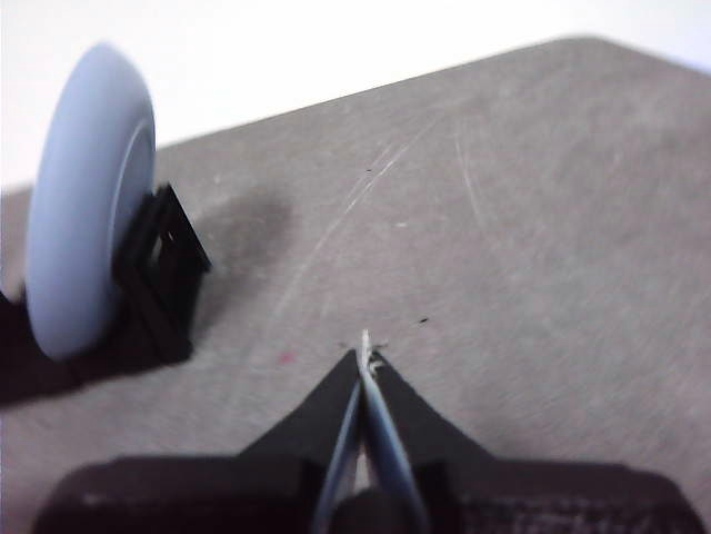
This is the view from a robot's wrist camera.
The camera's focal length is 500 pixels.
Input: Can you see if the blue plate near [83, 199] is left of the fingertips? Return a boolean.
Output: True
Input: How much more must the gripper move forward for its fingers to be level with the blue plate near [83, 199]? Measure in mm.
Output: About 127 millimetres along the axis.
